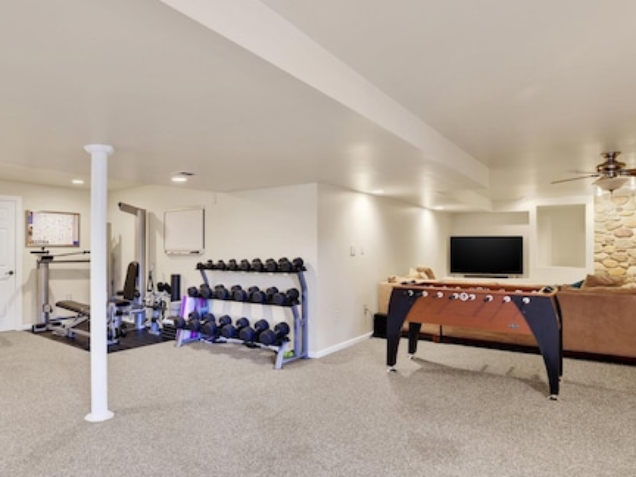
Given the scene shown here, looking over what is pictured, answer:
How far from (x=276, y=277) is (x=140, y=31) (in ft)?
13.2

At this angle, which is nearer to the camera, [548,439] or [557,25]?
[557,25]

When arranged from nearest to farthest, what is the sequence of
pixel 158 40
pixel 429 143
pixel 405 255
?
1. pixel 158 40
2. pixel 429 143
3. pixel 405 255

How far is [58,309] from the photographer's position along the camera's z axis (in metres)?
6.68

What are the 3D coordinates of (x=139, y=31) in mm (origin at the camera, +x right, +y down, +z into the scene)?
(-689, -789, 1618)

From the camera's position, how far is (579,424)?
129 inches

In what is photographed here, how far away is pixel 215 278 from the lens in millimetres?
6032

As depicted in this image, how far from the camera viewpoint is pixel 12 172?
220 inches

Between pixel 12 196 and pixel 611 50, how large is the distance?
7.25 meters

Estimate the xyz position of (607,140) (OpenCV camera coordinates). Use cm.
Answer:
(260, -88, 432)

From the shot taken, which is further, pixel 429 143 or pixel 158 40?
pixel 429 143

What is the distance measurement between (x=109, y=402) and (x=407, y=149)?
316cm

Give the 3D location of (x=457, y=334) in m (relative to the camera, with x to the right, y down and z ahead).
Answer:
(1.82, 1.30, 5.91)

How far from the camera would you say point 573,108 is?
3329 millimetres

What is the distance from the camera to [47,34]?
1603 millimetres

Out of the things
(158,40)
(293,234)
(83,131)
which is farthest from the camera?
(293,234)

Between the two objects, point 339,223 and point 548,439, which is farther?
point 339,223

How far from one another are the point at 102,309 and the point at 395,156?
2.69 meters

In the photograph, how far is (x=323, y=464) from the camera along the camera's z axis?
2479 mm

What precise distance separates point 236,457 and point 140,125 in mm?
2211

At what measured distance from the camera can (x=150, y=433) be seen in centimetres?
277

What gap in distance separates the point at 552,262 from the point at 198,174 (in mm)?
8545

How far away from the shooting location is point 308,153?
368 centimetres
